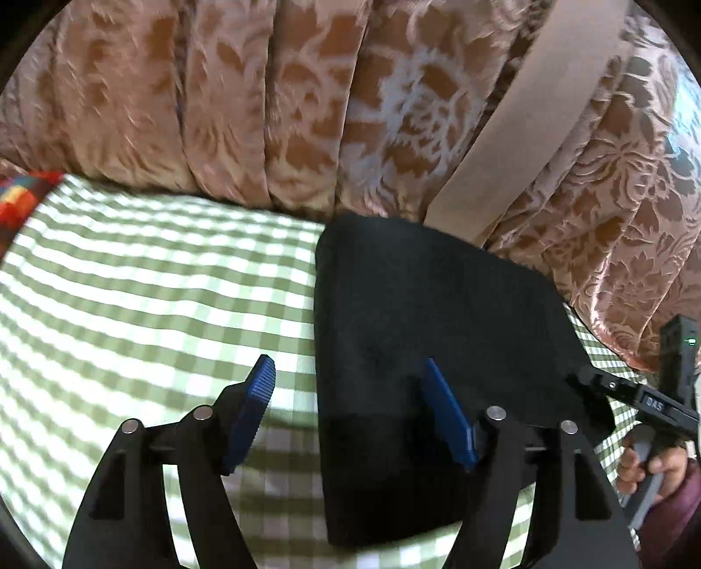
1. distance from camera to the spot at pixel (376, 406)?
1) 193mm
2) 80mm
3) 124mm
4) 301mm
3
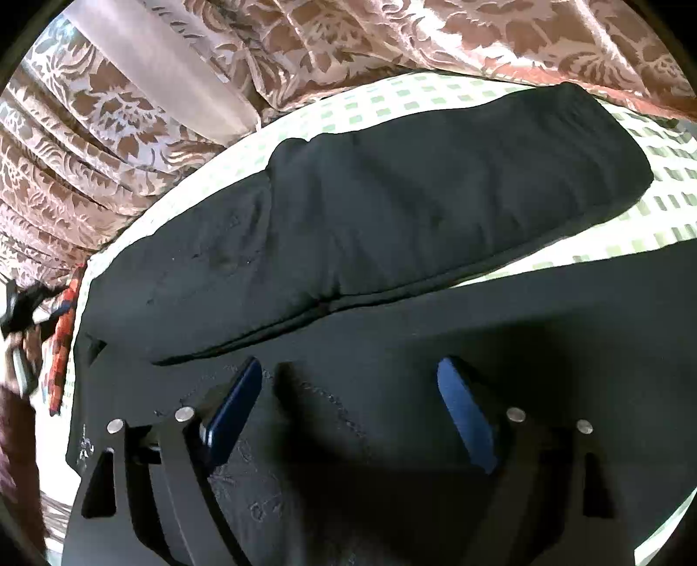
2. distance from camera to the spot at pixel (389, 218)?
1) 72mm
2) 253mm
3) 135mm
3
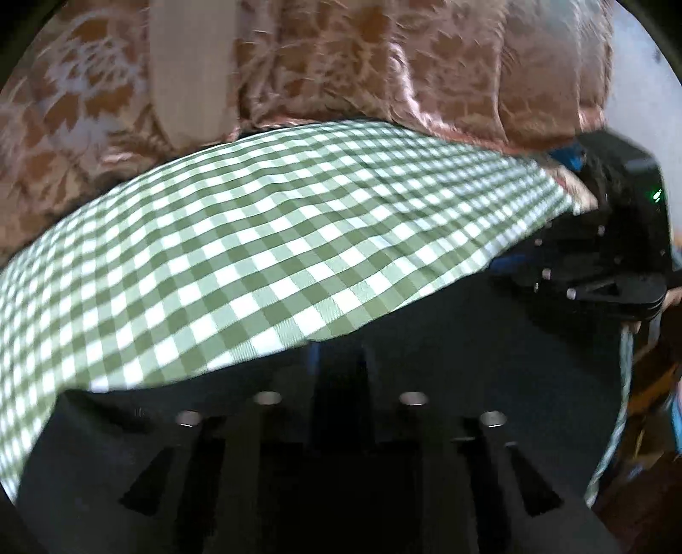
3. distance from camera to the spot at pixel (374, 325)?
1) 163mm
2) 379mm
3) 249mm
1
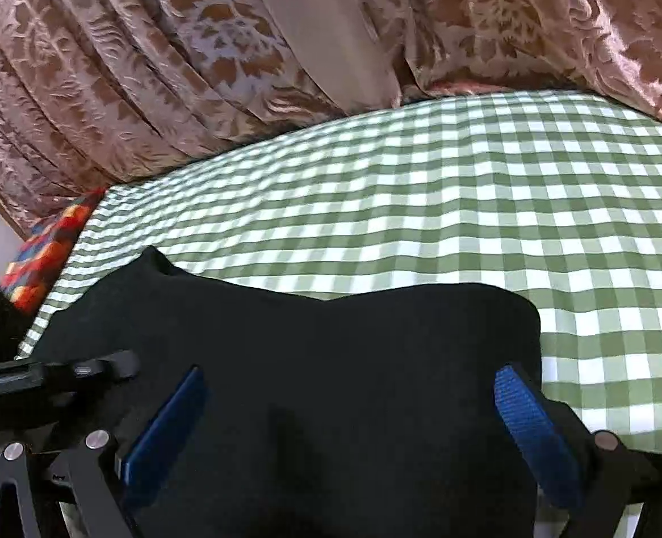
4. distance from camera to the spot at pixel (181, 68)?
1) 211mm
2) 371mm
2
